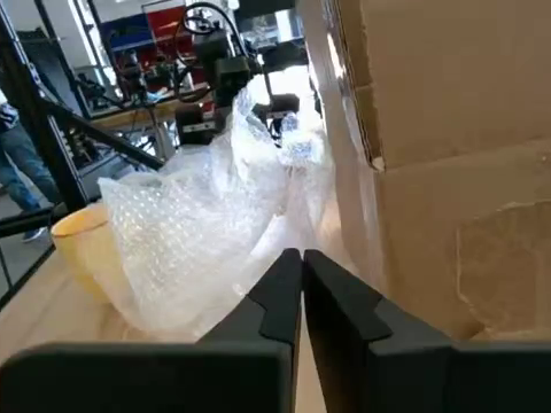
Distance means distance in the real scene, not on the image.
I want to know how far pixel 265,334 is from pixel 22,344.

Roughly 49.9 centimetres

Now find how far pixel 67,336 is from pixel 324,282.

Roughly 44.9 centimetres

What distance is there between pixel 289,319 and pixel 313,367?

Roughly 27.3 centimetres

